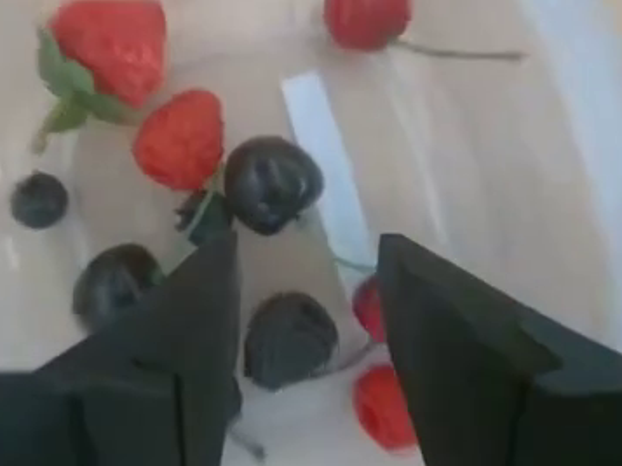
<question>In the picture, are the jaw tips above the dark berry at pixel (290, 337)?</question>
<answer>Yes</answer>
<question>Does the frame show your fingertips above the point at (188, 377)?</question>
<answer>Yes</answer>
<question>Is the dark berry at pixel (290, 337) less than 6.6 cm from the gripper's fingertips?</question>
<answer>Yes</answer>
